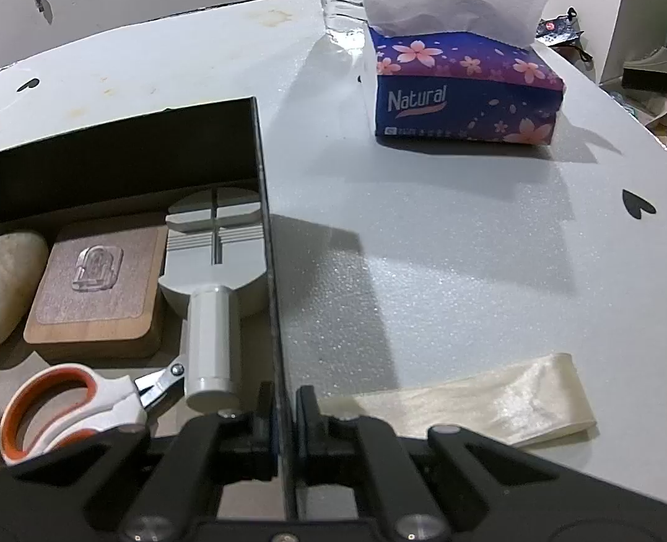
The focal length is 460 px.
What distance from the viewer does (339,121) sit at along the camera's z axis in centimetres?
28.8

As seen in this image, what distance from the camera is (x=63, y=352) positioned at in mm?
168

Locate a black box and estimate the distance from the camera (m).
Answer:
(82, 163), 0.187 m

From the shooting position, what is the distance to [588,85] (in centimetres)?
34.0

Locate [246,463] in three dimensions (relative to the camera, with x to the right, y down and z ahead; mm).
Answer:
(-16, 37, 83)

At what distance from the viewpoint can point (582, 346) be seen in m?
0.180

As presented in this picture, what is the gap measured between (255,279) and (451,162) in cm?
14.5

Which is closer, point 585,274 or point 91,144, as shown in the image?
point 91,144

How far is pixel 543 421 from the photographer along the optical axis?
0.497 feet

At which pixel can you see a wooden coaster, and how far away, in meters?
(97,295), 0.179 meters

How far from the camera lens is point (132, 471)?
0.070m

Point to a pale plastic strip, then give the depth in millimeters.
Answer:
(478, 400), 163 millimeters

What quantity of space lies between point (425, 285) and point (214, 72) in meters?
0.258

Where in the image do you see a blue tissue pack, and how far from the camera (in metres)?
(462, 100), 0.244 metres

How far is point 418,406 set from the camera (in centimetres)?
16.4

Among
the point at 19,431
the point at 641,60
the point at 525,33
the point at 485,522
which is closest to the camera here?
the point at 485,522

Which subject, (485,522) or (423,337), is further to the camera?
(423,337)

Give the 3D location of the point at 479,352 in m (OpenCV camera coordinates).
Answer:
(0.060, 0.033, 0.180)

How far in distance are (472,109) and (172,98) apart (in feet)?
0.708

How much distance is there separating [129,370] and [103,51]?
0.387 metres

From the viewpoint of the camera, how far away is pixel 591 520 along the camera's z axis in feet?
0.170
